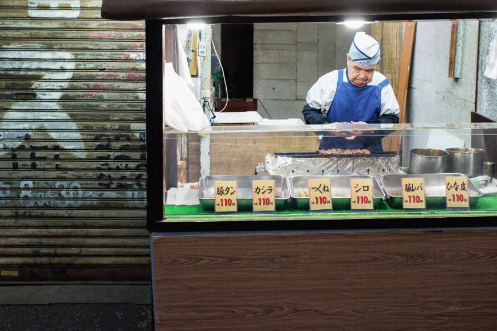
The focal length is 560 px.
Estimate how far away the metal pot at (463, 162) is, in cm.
378.5
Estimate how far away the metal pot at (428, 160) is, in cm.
381.6
